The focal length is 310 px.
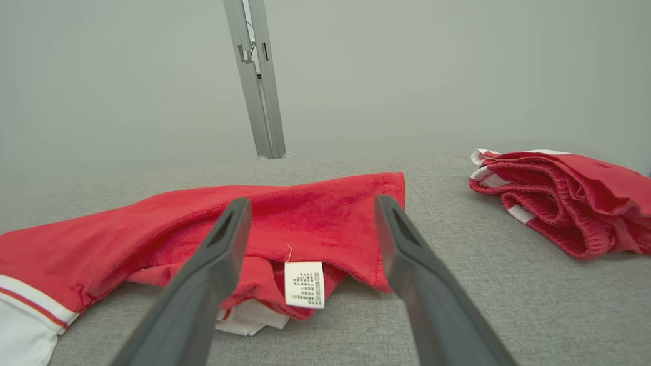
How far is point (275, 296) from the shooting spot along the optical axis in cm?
18.7

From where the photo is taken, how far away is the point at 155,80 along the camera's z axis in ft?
2.238

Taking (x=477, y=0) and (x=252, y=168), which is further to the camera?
(x=477, y=0)

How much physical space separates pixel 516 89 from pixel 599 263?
1.869 feet

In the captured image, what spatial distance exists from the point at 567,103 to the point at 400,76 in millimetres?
387

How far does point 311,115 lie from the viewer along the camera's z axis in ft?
2.406

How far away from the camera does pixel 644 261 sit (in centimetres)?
25.0

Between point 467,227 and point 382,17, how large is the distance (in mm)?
506

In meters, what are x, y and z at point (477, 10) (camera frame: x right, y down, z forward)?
(0.302, -0.345, 0.626)

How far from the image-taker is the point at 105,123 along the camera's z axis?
28.96 inches

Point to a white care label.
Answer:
[305, 284]

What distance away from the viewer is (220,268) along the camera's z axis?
80mm

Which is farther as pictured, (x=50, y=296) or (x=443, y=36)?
(x=443, y=36)

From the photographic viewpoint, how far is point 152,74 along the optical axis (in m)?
0.676

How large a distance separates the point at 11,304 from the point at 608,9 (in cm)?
100.9

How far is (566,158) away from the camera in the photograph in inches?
9.93

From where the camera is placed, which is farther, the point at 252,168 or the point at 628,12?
the point at 628,12

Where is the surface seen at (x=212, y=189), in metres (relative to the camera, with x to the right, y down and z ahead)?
(-0.101, 0.006, 0.266)
